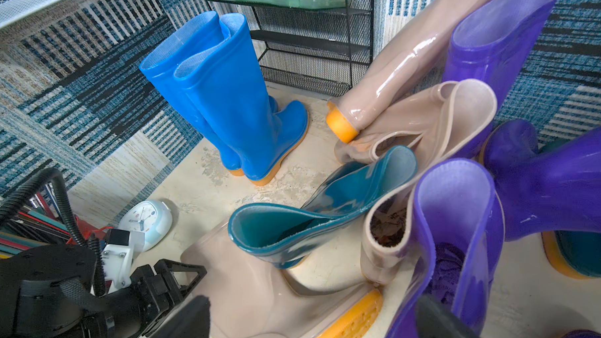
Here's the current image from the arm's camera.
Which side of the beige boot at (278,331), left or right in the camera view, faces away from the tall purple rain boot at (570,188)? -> left
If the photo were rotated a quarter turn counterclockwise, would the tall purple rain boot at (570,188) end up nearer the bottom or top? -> top
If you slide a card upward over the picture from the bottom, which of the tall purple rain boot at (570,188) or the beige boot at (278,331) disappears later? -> the tall purple rain boot
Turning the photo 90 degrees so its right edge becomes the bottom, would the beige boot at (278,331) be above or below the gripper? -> above
